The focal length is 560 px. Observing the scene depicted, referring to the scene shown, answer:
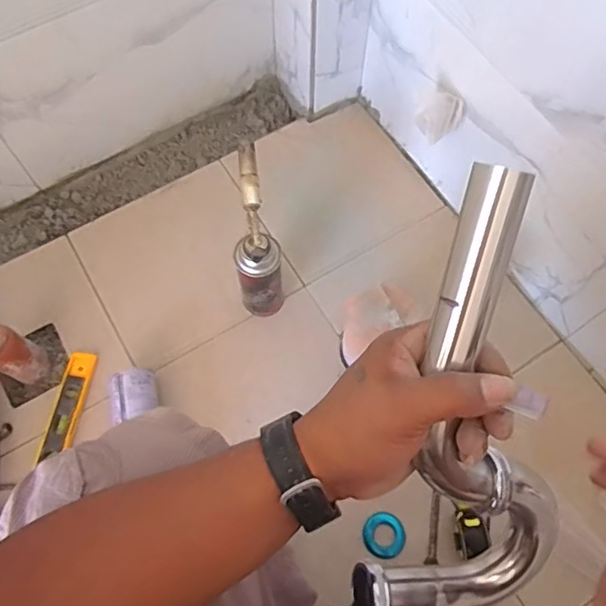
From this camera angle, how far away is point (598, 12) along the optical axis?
22.22 inches

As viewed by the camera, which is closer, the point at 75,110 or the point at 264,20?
the point at 75,110

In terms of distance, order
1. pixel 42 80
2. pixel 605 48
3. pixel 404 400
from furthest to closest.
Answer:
pixel 42 80 → pixel 605 48 → pixel 404 400

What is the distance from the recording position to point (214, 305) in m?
0.922

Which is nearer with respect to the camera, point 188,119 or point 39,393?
point 39,393

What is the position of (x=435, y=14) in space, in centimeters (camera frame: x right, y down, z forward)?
(18.7, -40.8, 78.9)

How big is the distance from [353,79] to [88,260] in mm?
579

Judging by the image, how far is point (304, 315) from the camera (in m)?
0.921

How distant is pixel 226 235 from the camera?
95.0 centimetres

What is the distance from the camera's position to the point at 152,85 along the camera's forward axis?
0.948 m

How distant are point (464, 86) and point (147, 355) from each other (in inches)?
24.74

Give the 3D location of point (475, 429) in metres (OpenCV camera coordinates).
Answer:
(0.098, 0.072, 0.318)

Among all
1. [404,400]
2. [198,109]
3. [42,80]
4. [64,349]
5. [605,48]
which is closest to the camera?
[404,400]

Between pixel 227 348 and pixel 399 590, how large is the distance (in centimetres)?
58.3

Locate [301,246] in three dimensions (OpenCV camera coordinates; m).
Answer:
(-0.002, -0.097, 0.947)

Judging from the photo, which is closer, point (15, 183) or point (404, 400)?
point (404, 400)

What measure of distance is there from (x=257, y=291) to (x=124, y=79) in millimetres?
412

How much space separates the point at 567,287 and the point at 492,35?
36.8cm

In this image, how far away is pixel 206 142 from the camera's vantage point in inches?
42.58

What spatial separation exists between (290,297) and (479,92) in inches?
16.51

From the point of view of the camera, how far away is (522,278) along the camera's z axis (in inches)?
35.83

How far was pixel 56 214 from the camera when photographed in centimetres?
101.7

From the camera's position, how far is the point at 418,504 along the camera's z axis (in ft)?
2.631
